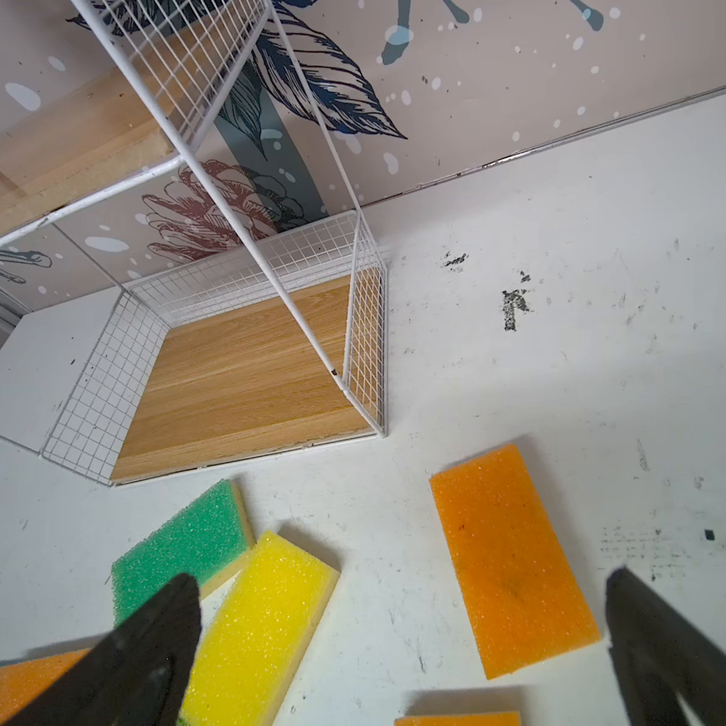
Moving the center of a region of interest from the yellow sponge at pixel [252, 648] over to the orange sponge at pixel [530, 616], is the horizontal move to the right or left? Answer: right
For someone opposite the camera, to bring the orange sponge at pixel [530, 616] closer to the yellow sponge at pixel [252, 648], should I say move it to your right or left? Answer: right
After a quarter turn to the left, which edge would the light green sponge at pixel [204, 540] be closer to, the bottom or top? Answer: bottom
